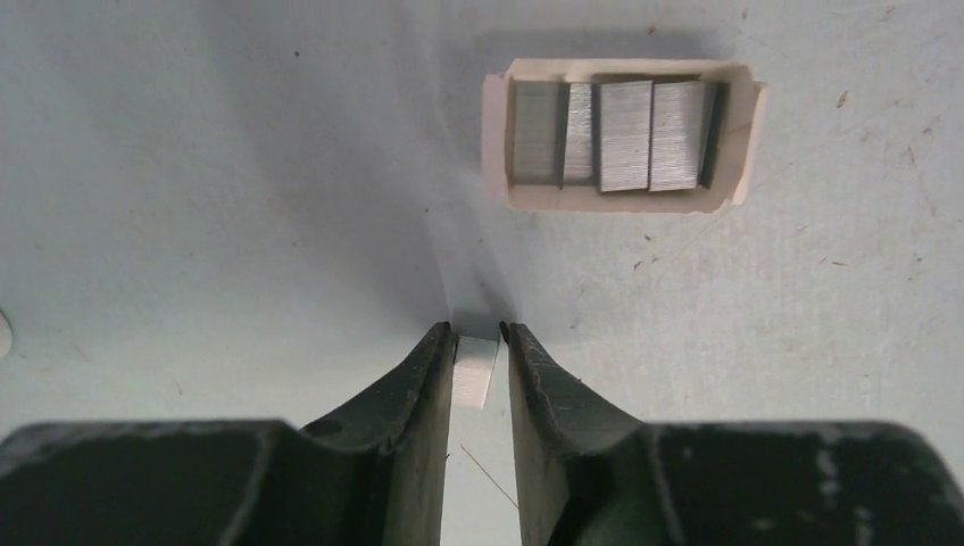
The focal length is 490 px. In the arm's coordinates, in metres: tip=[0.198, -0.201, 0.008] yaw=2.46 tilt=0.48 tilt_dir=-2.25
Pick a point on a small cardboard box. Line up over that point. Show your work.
Small cardboard box: pixel (530, 198)
Going straight down, the gripper lands at: (479, 328)
Gap right in the image ≈ 0.014 m
Gap up in the image ≈ 0.043 m
Image right, in the arm's axes = (cos(yaw), sin(yaw)) = (cos(2.46), sin(2.46)) = (-0.777, 0.630)
Image up, in the arm's axes = (-sin(yaw), cos(yaw)) = (-0.630, -0.777)
Move = gap right × image right + gap up × image up = 0.014 × (-0.777, 0.630) + 0.043 × (-0.630, -0.777) = (-0.038, -0.025) m
New position = tip + move = (0.198, -0.201) + (-0.038, -0.025) = (0.160, -0.226) m
Length of the move = √((-0.038)² + (-0.025)²) = 0.045 m
Lined up already (within 0.02 m)? 0.045 ≥ 0.02, so no
